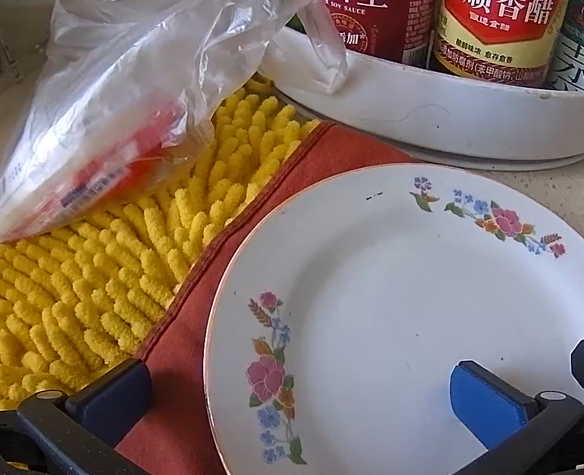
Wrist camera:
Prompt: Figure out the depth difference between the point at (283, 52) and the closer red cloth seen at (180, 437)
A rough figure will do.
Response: About 70mm

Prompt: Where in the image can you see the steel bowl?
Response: I can't find the steel bowl in this picture.

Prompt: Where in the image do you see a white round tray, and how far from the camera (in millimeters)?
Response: (461, 118), 204mm

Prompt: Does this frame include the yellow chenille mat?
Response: Yep

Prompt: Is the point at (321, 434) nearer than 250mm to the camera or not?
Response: Yep

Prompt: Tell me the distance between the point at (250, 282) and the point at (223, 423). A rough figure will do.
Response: About 49mm

